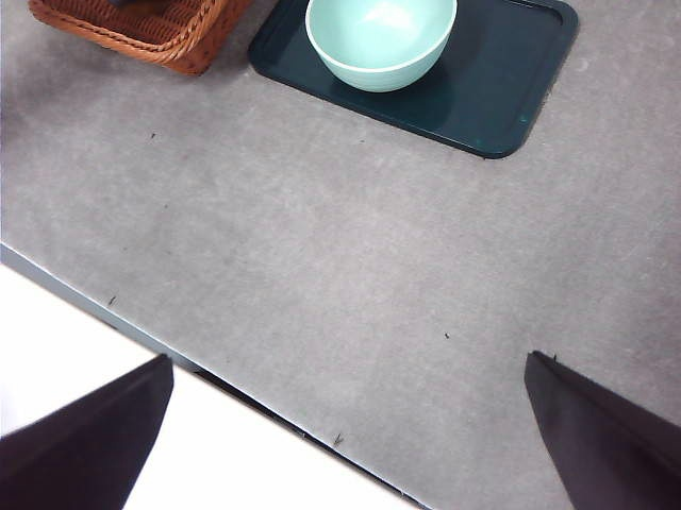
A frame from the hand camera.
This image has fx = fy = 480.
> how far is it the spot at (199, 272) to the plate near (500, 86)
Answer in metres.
About 0.297m
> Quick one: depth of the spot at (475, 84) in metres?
About 0.412m
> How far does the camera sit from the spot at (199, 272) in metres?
About 0.397m
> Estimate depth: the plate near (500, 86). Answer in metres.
About 0.408m
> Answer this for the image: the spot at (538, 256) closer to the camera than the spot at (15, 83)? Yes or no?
Yes
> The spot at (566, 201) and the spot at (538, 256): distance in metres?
About 0.051m
